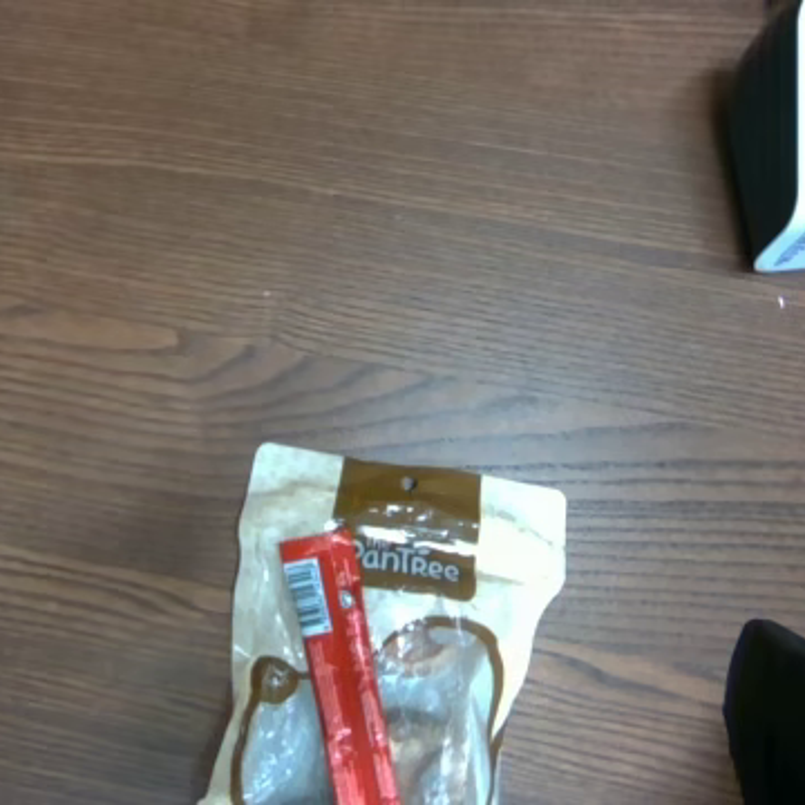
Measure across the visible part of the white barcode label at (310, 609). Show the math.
Physical size ≈ 3.3 cm
Edges: (300, 562), (316, 636)
Size in the image = √((316 − 300)² + (636 − 562)²) = 76 px
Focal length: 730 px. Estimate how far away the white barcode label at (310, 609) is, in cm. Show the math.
Depth = focal length × physical size ÷ size in the image = 730 × 3.3 ÷ 76 = 31.7 cm
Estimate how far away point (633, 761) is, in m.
0.344
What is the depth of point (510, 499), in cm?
35.9
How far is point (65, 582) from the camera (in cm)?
35.6
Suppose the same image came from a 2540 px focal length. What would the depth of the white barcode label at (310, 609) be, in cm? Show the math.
Depth = focal length × physical size ÷ size in the image = 2540 × 3.3 ÷ 76 = 110.3 cm
